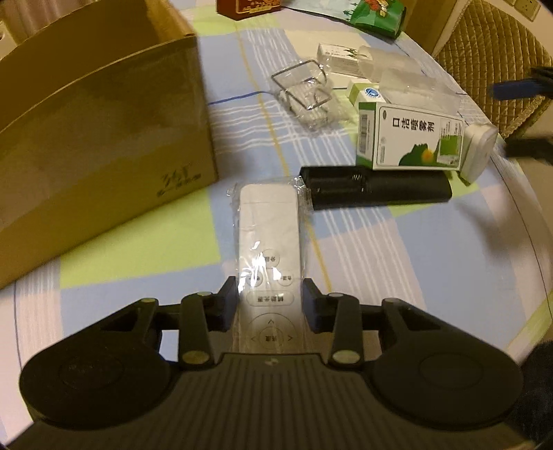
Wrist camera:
Prompt: Need depth of the point at x=335, y=239 from the camera. (in centimetres)
Response: 19.3 centimeters.

Prompt: Find the depth of the point at x=84, y=401. (in centimetres)
Response: 3.5 centimeters.

Prompt: Less than 16 centimeters between the lens and the point at x=343, y=302?
Response: Yes.

Prompt: need distance the point at x=293, y=68 to the point at x=343, y=302
(in centimetres)
Response: 28.0 centimeters.

Prompt: Is the point at x=293, y=68 in front of the point at x=84, y=316, as seen from the camera?
Response: No.

Prompt: What depth does the camera see the point at x=96, y=328 at, in centimetres?
Response: 6.4 centimeters.

Prompt: Estimate how far from the lens the point at x=92, y=377 is. (in centimetres)
Response: 4.3 centimeters.

Prompt: Between the point at x=84, y=316 and the point at x=335, y=239, what's the distance, in centimetres?
Response: 20.7 centimeters.

